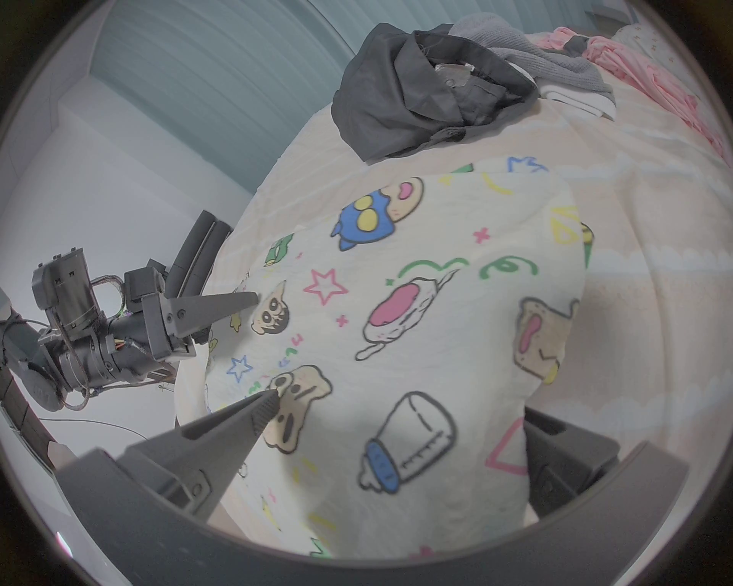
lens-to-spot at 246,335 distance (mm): 148
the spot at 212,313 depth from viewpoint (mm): 126
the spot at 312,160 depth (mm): 372
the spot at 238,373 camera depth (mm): 130
